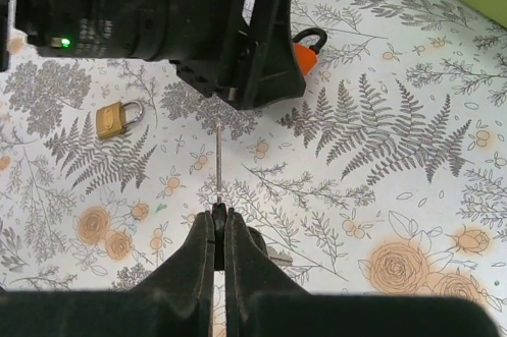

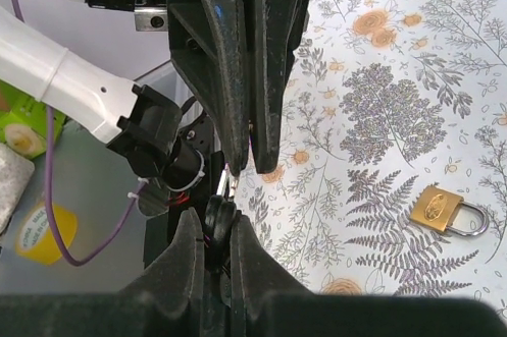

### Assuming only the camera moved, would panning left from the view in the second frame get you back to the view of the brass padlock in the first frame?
no

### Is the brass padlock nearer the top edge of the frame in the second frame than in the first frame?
no

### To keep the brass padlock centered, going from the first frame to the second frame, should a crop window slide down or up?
down

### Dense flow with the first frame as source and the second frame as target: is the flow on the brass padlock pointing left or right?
right

